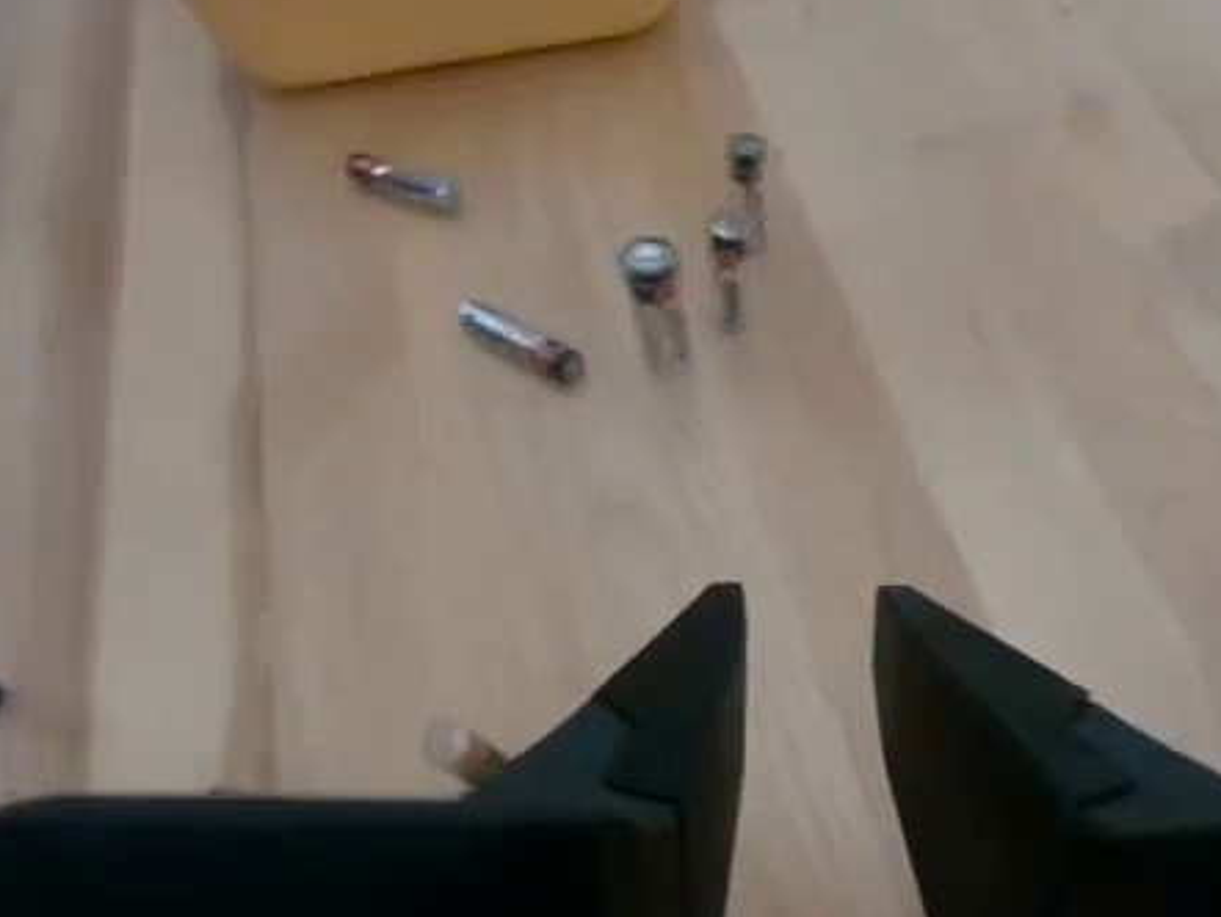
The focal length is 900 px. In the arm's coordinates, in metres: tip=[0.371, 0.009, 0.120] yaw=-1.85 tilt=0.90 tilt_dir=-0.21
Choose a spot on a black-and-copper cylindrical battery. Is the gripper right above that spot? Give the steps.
Black-and-copper cylindrical battery: pixel (493, 327)
Where the gripper would land: (823, 798)
Offset right in the picture ≈ -0.096 m
Offset up in the picture ≈ 0.139 m
Picture right, in the arm's axes = (cos(yaw), sin(yaw)) = (cos(-1.85), sin(-1.85)) = (-0.276, -0.961)
Picture up, in the arm's axes = (-sin(yaw), cos(yaw)) = (0.961, -0.276)
Move = offset right × picture right + offset up × picture up = -0.096 × (-0.276, -0.961) + 0.139 × (0.961, -0.276) = (0.160, 0.054) m
Target = tip + move = (0.371, 0.009) + (0.160, 0.054) = (0.531, 0.063) m
Length of the move = √(0.160² + 0.054²) = 0.169 m
Lined up (within 0.02 m)? 0.169 ≥ 0.02, so no
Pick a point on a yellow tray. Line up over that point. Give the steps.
Yellow tray: pixel (366, 15)
Where the gripper would land: (823, 798)
Offset right in the picture ≈ -0.149 m
Offset up in the picture ≈ 0.259 m
Picture right, in the arm's axes = (cos(yaw), sin(yaw)) = (cos(-1.85), sin(-1.85)) = (-0.276, -0.961)
Picture up, in the arm's axes = (-sin(yaw), cos(yaw)) = (0.961, -0.276)
Move = offset right × picture right + offset up × picture up = -0.149 × (-0.276, -0.961) + 0.259 × (0.961, -0.276) = (0.290, 0.072) m
Target = tip + move = (0.371, 0.009) + (0.290, 0.072) = (0.661, 0.081) m
Length of the move = √(0.290² + 0.072²) = 0.299 m
Lined up before the move (within 0.02 m)? 0.299 ≥ 0.02, so no
